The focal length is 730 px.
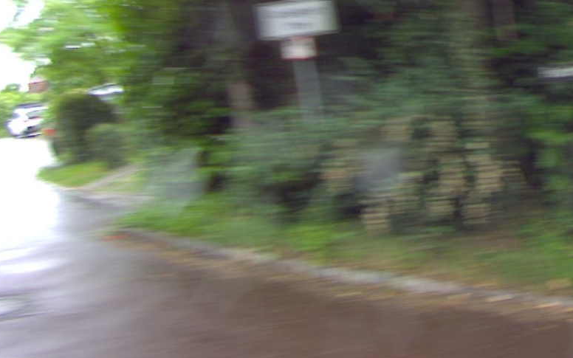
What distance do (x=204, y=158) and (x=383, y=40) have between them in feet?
8.66

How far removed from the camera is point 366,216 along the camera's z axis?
648cm

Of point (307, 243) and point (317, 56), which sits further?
point (317, 56)

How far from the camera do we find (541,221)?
6408 millimetres

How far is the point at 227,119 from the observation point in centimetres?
954

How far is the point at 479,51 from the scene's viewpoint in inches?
253

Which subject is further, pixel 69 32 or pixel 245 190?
pixel 69 32

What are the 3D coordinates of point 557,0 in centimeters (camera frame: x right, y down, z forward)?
(261, -167, 666)

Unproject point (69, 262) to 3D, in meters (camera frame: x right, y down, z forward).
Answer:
(-1.88, 0.71, 7.24)

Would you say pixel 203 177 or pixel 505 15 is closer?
pixel 505 15

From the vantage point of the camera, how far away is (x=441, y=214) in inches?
256

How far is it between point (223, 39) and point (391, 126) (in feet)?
11.5

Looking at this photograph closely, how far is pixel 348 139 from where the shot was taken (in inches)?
248

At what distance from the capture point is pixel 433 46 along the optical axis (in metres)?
6.85

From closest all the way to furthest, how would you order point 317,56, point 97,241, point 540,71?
point 540,71
point 97,241
point 317,56

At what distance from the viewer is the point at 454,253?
20.0 feet

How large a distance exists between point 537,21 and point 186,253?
3975 millimetres

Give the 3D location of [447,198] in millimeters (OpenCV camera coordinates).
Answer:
(1474, 184, 6616)

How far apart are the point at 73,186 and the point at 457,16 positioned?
331 inches

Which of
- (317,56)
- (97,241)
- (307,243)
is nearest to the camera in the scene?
(307,243)

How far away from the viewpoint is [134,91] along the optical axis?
9.74 meters

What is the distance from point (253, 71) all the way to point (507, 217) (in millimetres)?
4199

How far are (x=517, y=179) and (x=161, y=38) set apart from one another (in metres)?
4.57
